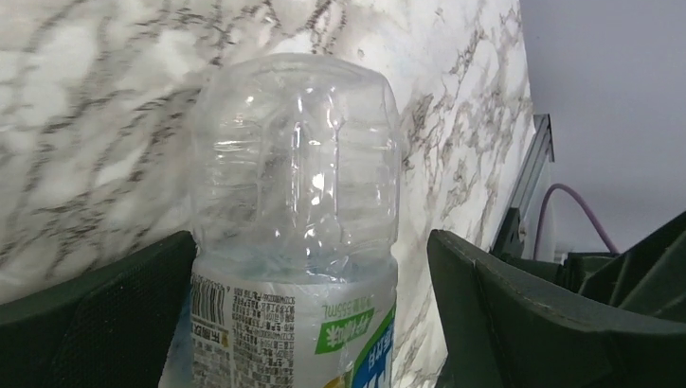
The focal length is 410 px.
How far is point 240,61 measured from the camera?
0.166 metres

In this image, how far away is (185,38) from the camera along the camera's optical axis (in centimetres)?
14.6

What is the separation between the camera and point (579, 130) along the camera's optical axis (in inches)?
24.78

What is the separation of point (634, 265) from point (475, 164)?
24.3 centimetres

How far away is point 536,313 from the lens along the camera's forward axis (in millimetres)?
77

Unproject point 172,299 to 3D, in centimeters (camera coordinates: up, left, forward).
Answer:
(-3.4, 5.4, 12.9)

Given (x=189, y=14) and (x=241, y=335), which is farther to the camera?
(x=189, y=14)

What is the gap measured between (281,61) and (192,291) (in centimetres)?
9.5

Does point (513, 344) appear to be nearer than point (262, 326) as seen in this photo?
Yes

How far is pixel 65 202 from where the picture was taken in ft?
0.385

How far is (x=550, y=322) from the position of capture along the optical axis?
73mm

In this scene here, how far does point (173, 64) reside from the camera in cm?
14.3

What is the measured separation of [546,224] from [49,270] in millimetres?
711

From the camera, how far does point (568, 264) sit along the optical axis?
0.428m

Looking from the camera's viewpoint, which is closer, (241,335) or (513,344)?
(513,344)

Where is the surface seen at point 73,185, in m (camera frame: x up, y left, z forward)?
(0.003, 0.080, 0.119)

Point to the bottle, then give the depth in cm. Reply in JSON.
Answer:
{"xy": [294, 164], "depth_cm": 14.5}
